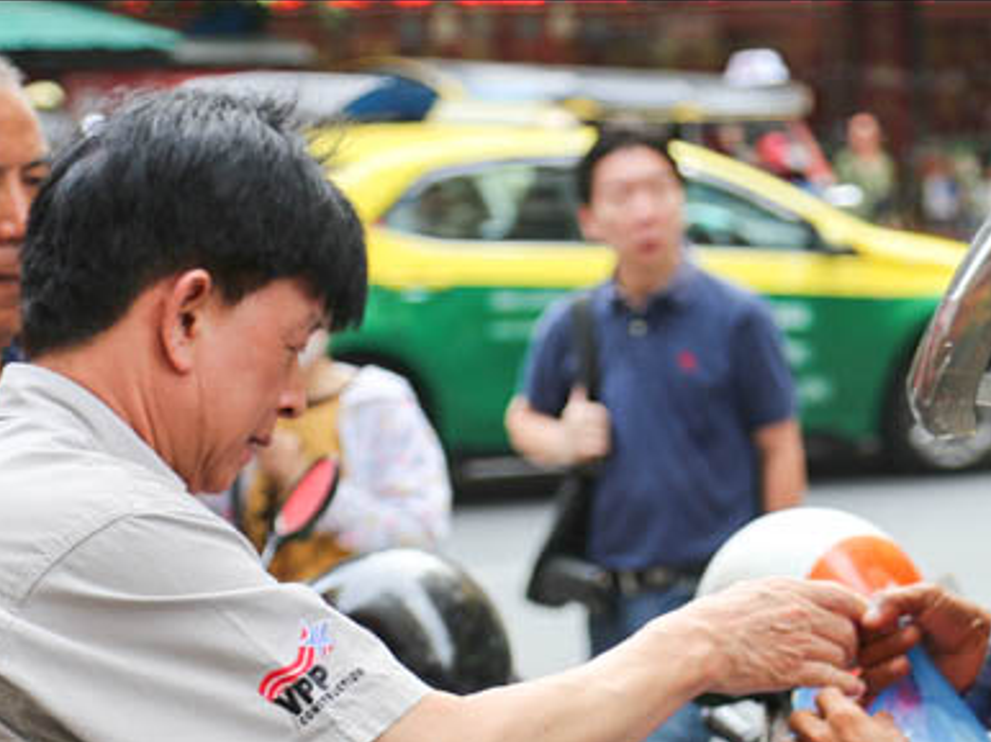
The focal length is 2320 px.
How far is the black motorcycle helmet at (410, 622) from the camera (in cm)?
339.8
